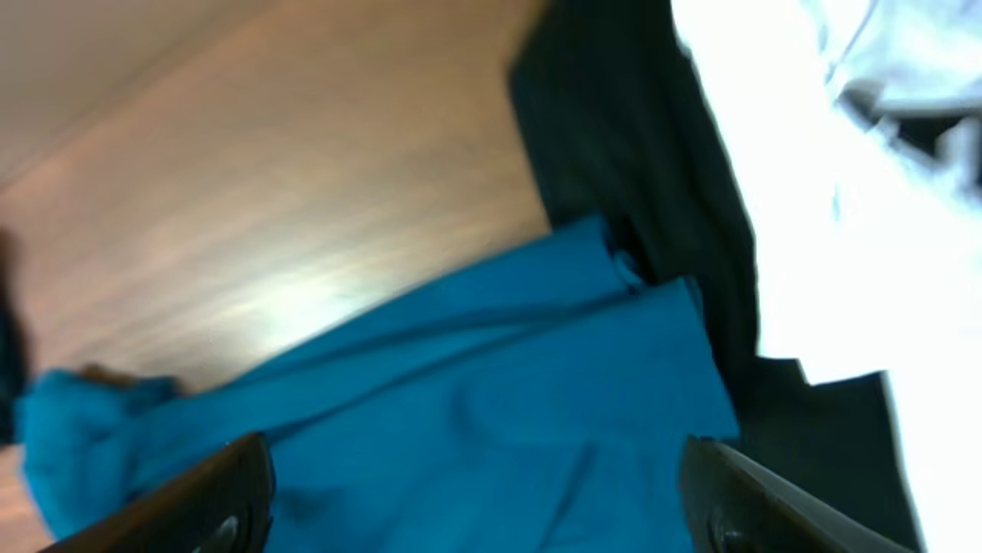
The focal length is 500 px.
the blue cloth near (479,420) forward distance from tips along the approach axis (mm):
191
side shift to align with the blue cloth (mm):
6 to the left
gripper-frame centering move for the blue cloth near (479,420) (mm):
6 to the left, then 155 down
